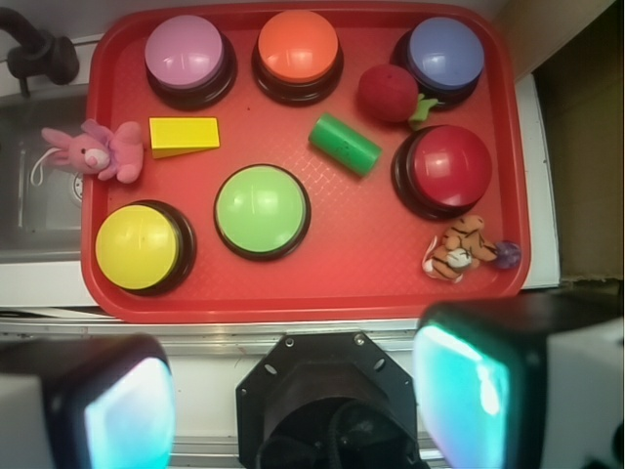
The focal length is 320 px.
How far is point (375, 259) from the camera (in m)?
0.294
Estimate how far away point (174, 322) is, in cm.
28.7
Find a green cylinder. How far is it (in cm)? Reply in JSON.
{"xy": [330, 136], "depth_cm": 26.9}
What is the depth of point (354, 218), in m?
0.295
